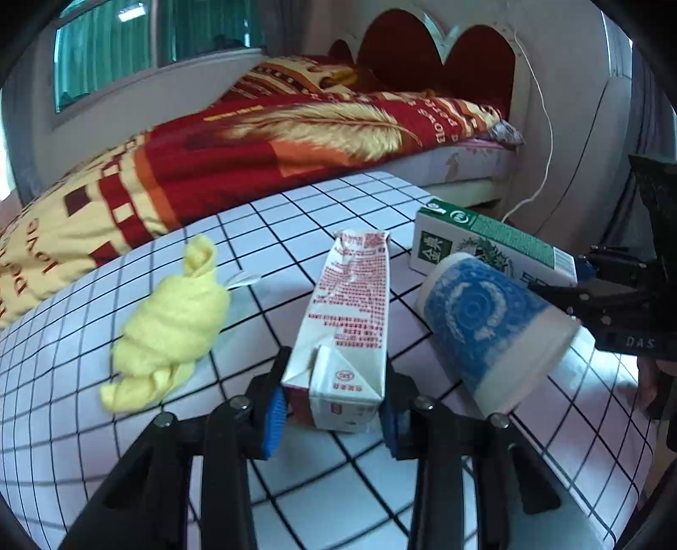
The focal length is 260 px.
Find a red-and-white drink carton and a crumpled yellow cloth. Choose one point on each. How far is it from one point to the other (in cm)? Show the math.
Red-and-white drink carton: at (348, 305), depth ≈ 11.0 cm
Crumpled yellow cloth: at (168, 322), depth ≈ 12.9 cm
Gap in the image plane ≈ 10.3 cm
Depth gap = 12.9 - 11.0 = 1.9 cm
Straight-line distance = √(gap in the image plane² + depth gap²) = √(10.3² + 1.9²) = 10.5 cm
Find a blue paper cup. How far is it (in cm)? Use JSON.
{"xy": [487, 322], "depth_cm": 10.2}
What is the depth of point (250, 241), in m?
0.252
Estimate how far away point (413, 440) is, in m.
0.065
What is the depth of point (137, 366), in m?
0.121
